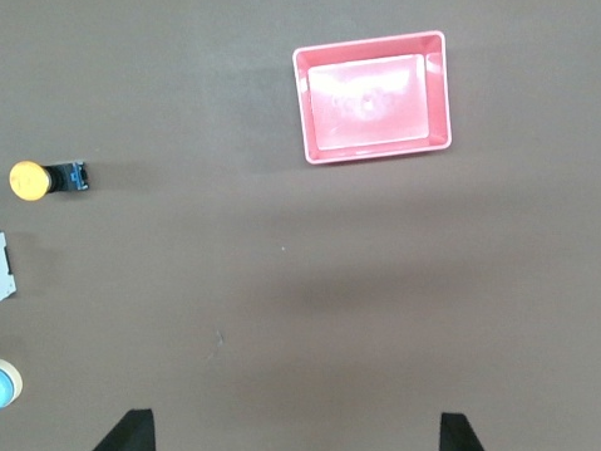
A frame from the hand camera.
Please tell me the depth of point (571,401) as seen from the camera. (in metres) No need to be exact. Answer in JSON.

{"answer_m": 0.58}

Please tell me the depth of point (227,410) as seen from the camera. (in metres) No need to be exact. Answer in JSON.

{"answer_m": 0.61}

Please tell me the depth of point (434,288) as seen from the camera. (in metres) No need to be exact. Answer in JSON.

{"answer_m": 0.56}

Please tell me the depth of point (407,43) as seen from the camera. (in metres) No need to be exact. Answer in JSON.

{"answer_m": 0.49}

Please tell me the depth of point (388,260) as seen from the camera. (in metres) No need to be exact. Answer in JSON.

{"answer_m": 0.56}

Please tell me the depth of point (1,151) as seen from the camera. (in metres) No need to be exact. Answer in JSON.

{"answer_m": 0.58}

